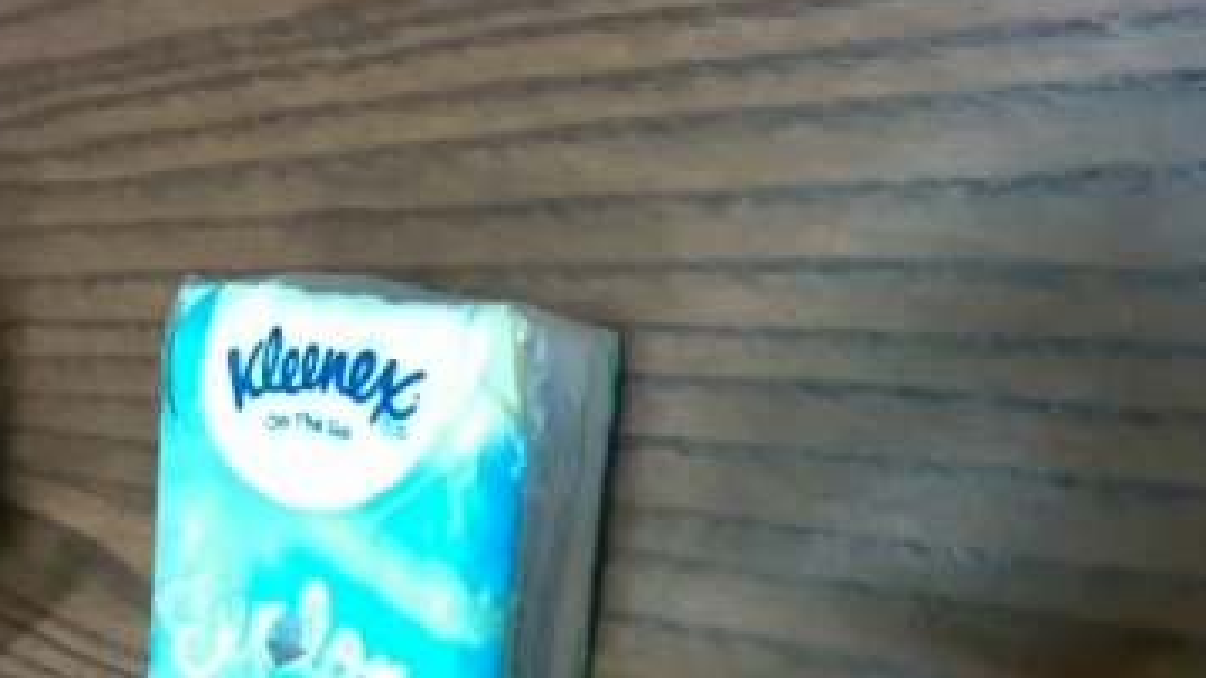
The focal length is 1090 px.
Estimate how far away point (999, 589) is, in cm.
11.9
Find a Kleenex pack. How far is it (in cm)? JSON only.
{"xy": [384, 411], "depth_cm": 11.9}
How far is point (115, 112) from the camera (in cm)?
17.1
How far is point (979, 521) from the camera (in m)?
0.119
